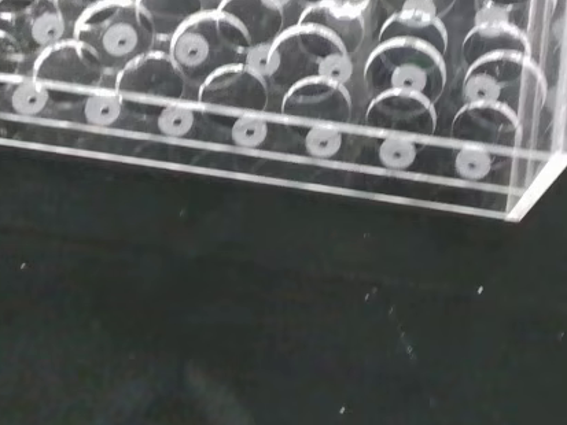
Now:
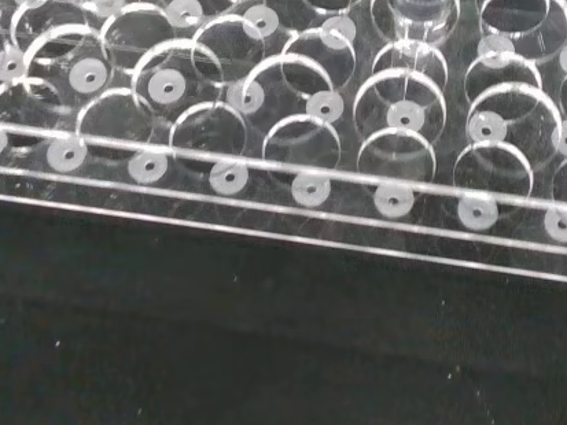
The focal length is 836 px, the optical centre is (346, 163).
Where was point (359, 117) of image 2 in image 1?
[294, 68]
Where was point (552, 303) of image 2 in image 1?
[460, 233]
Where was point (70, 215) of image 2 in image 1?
[35, 154]
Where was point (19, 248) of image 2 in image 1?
out of view
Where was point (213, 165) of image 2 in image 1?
[161, 109]
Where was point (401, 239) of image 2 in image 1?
[330, 175]
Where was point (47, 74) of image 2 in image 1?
[10, 27]
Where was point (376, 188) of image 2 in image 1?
[308, 131]
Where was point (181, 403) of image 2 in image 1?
[133, 317]
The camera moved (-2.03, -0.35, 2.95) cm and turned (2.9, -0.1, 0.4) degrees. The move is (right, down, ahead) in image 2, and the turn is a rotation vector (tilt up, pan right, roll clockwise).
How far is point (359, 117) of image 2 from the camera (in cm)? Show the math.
Match in image 1: (294, 68)
Lens distortion: small
With the camera's turn undone = (294, 68) rotated by (-2.9, 0.1, -0.4) degrees = (295, 111)
Parallax in x = 295 − 359 = -64 px
Pixels from centre = 295 − 346 = -51 px
Depth = (focal length × move right − pixels from centre × move ahead) / parallax = (836 × (-2.03) − (-51) × 2.95) / (-64) = (-1697.08 − (-150.45)) / (-64) = -1546.63 / (-64) = 24.2 cm
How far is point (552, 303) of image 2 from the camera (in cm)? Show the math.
Match in image 1: (460, 233)
Lens distortion: small
With the camera's turn undone = (460, 233) rotated by (-2.9, 0.1, -0.4) degrees = (463, 275)
Parallax in x = 463 − 552 = -89 px
Pixels from centre = 463 − 346 = 117 px
Depth = (focal length × move right − pixels from centre × move ahead) / parallax = (836 × (-2.03) − 117 × 2.95) / (-89) = (-1697.08 − 345.15) / (-89) = -2042.23 / (-89) = 22.9 cm
